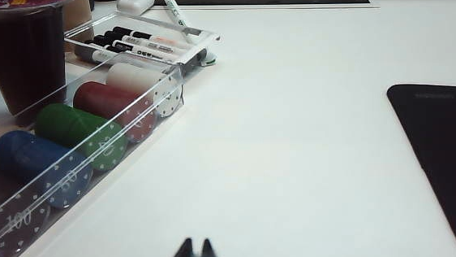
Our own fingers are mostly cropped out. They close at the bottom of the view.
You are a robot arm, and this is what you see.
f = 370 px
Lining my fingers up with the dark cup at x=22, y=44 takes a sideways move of 16.0 centimeters left.
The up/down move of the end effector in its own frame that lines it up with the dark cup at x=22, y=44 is 2.1 centimeters down.
